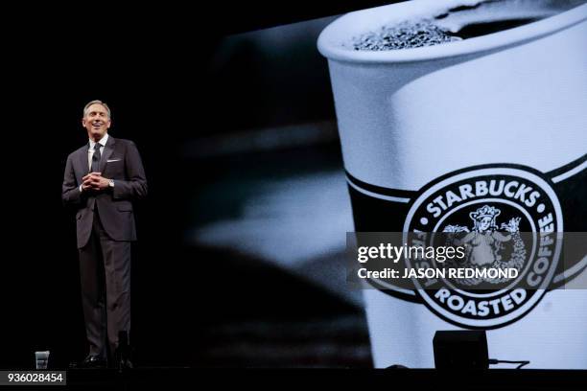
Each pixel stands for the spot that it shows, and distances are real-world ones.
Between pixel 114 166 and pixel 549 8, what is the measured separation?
192 cm

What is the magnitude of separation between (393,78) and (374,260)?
41.8 inches

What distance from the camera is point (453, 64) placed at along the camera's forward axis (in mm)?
5320

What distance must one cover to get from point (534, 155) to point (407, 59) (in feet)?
2.04

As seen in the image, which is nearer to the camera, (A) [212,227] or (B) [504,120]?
(B) [504,120]

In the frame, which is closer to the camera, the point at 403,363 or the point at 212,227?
the point at 403,363

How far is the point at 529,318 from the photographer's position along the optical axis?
572cm

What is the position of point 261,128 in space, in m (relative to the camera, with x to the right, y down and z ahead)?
(-0.14, -0.30, 6.82)

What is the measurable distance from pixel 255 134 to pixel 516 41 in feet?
6.19

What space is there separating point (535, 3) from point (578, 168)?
2.28 ft

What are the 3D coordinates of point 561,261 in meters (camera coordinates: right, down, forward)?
(1.00, 0.24, 5.68)

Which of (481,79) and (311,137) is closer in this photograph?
(481,79)

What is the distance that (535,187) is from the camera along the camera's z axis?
18.6 feet

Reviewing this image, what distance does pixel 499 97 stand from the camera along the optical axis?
224 inches

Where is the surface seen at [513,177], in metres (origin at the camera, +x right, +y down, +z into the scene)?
(0.82, -0.07, 5.72)

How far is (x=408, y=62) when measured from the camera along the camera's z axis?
534 centimetres

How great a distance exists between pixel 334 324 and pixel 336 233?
0.39m

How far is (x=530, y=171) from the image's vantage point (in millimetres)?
5625

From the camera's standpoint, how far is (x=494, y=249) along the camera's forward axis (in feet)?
19.3

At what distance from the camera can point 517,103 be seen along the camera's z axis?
5.60 meters

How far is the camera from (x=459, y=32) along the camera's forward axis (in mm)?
6039
